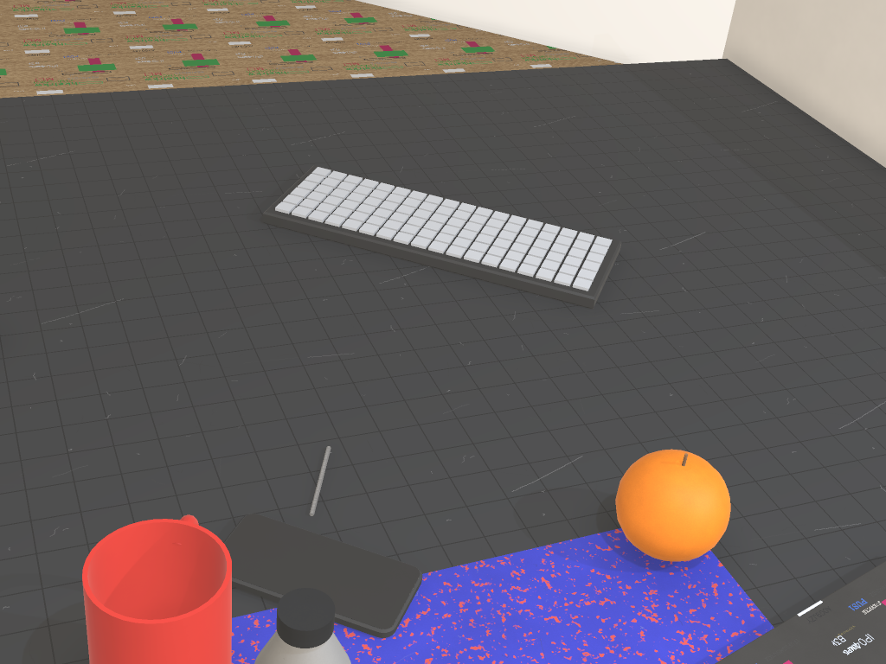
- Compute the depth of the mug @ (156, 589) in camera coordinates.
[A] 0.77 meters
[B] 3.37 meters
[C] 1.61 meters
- [A] 0.77 meters
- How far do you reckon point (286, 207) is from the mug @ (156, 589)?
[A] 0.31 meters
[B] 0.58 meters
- [B] 0.58 meters
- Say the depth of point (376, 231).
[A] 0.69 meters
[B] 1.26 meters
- [B] 1.26 meters
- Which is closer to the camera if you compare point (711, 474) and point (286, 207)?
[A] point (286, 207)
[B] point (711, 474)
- [B] point (711, 474)
